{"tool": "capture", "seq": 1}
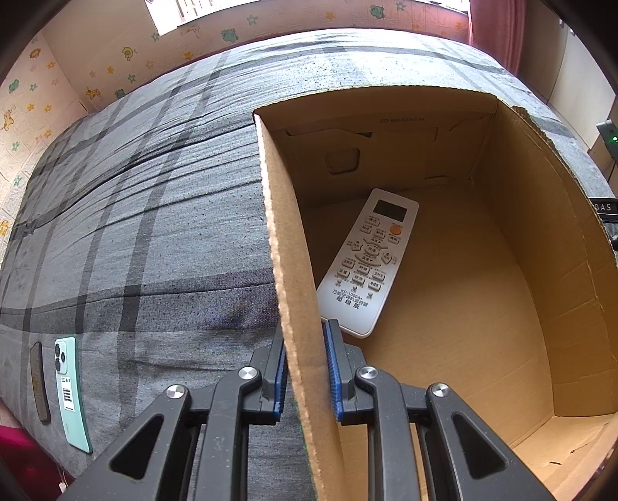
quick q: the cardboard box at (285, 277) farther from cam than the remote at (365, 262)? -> nope
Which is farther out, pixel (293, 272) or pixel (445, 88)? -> pixel (445, 88)
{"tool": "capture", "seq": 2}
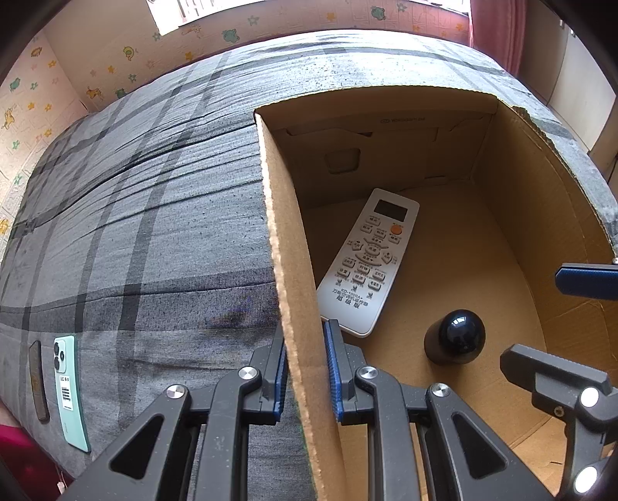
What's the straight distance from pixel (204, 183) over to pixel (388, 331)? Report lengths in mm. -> roughly 260 millimetres
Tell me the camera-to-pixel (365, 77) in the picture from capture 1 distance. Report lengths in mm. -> roughly 327 millimetres
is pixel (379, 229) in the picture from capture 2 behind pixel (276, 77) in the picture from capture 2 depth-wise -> nope
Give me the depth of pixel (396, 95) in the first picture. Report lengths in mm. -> roughly 128 millimetres
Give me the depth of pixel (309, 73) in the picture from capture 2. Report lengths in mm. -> roughly 360 millimetres
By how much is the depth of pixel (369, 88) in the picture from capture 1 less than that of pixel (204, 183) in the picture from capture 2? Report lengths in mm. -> 139 millimetres
